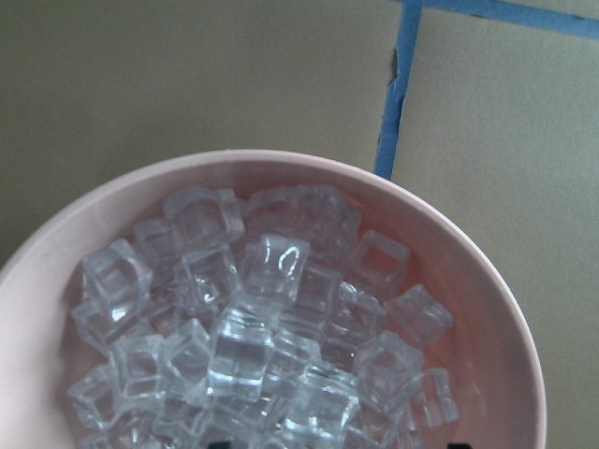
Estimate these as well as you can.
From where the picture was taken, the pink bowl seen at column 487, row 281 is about 0.144 m away.
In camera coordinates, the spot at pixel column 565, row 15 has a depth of 0.231 m.
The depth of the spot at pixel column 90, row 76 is 0.225 m.
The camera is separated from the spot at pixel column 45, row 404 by 0.183 m.
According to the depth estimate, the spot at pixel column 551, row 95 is 0.236 m from the camera.
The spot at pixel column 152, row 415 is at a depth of 0.183 m.
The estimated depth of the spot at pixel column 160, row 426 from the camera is 0.184 m.
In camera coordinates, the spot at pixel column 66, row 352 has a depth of 0.192 m.
